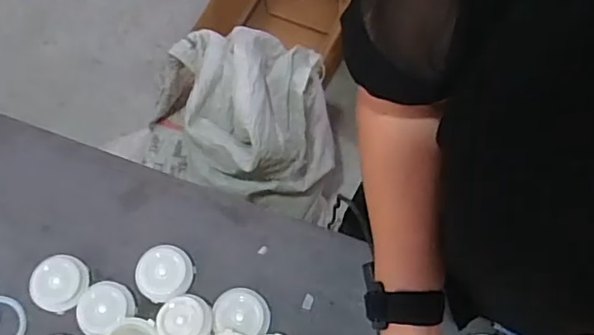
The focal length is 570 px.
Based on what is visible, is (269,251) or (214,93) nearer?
(269,251)

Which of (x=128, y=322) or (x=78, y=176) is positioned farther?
(x=78, y=176)

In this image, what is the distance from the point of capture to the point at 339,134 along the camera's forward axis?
149.3 centimetres

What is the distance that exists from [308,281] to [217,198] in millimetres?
137

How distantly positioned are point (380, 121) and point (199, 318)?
287 mm

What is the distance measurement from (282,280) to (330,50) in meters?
0.942

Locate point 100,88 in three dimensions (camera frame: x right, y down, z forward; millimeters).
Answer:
(-524, -211, 1494)

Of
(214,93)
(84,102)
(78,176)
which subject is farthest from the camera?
(84,102)

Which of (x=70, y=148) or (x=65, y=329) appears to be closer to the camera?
(x=65, y=329)

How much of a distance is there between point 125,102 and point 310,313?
106.3cm

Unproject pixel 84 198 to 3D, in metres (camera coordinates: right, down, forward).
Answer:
(-0.240, 0.035, 0.629)

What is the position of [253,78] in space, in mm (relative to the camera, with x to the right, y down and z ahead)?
(-63, -125, 807)

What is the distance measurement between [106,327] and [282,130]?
41.9cm

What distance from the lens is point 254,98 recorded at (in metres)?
0.806

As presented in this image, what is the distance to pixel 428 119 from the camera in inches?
15.88

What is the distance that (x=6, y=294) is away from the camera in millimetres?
591

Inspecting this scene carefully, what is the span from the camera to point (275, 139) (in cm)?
83.6

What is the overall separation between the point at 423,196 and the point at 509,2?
14.4 centimetres

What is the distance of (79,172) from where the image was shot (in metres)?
0.634

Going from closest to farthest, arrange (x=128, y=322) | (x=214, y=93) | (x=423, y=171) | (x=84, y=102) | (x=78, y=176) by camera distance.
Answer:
1. (x=423, y=171)
2. (x=128, y=322)
3. (x=78, y=176)
4. (x=214, y=93)
5. (x=84, y=102)

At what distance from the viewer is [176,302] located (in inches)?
22.02

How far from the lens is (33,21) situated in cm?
161.9

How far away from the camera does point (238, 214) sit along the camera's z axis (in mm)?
627
